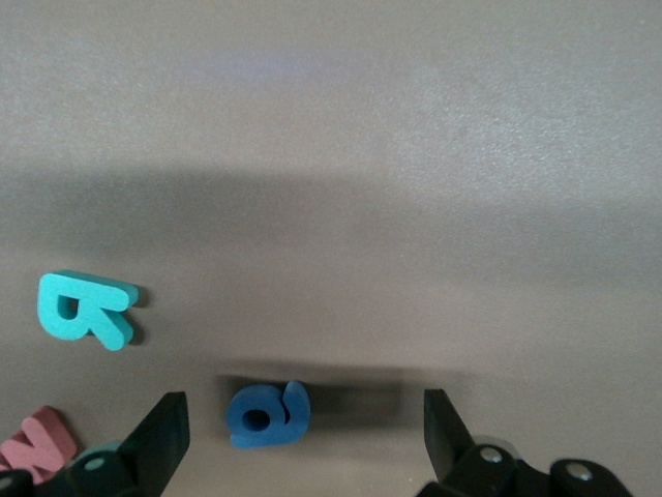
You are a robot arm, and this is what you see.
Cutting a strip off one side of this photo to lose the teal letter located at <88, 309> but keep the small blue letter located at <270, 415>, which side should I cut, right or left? Left.
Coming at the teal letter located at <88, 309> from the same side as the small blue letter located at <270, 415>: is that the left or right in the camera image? Right.
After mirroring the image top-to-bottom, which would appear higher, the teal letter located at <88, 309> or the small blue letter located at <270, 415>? The small blue letter.
